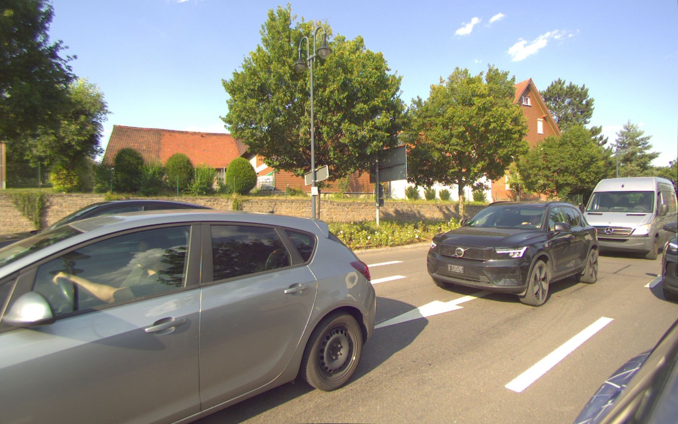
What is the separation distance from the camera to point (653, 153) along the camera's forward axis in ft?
134

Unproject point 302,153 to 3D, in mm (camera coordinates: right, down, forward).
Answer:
(-1328, -2150, 14406)

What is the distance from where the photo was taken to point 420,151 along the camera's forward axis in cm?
1904

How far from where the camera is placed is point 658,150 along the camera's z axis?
40.1 m

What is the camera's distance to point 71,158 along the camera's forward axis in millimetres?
20096

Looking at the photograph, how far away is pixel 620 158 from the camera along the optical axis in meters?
37.9

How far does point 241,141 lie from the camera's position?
44.7ft

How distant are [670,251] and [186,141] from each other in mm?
42888

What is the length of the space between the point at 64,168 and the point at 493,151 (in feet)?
77.4

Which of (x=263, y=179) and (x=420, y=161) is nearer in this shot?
(x=420, y=161)

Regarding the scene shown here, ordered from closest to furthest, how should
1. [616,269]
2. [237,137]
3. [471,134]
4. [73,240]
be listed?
[73,240], [616,269], [237,137], [471,134]

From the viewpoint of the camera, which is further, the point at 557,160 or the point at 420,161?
the point at 557,160

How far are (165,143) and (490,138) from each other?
1367 inches

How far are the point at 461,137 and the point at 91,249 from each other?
18258mm

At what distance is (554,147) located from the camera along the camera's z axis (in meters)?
24.0

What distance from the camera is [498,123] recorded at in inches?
664

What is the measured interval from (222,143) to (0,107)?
36.4m

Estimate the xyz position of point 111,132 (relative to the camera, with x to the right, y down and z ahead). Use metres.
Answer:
(-24.63, -8.05, 38.73)

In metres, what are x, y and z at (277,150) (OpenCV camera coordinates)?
(-2.38, -2.32, 14.70)

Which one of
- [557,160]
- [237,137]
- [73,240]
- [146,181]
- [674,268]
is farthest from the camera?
[557,160]

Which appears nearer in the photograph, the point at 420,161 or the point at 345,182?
the point at 420,161

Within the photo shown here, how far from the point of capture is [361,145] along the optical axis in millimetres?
12966

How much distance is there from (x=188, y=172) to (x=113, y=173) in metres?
4.01
